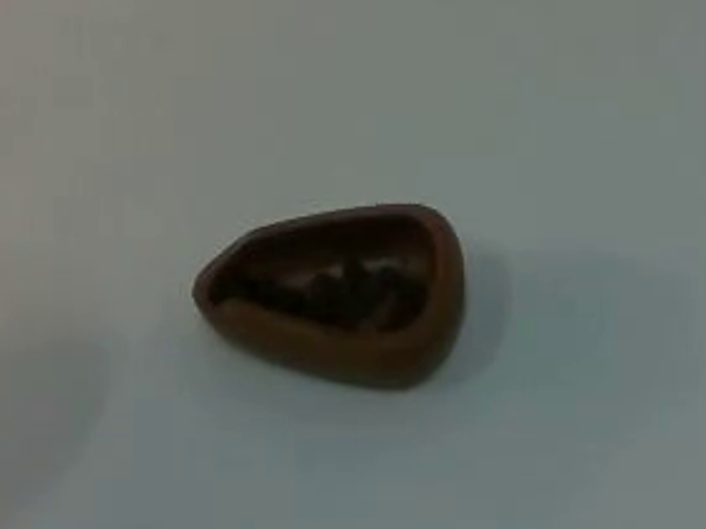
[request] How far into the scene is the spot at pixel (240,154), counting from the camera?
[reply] 63.1 cm
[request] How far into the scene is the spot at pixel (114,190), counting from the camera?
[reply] 62.4 cm
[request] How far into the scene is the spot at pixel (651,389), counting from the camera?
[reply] 51.6 cm
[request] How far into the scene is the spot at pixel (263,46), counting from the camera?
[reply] 68.4 cm
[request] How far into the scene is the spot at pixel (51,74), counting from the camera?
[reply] 68.4 cm
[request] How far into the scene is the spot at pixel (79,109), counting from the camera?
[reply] 66.4 cm
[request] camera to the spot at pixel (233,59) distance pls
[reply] 67.8 cm
